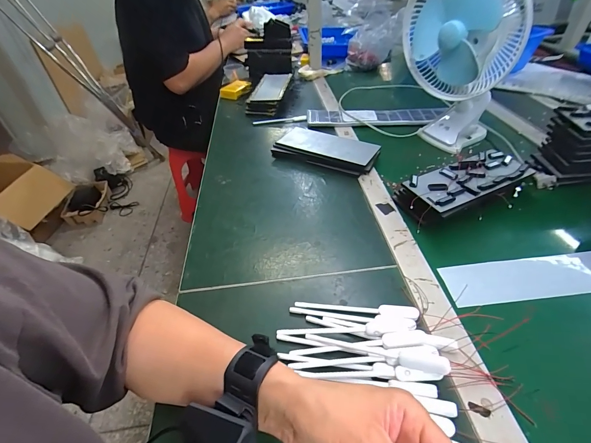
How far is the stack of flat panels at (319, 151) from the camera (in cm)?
63.6
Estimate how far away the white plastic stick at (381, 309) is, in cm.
36.9
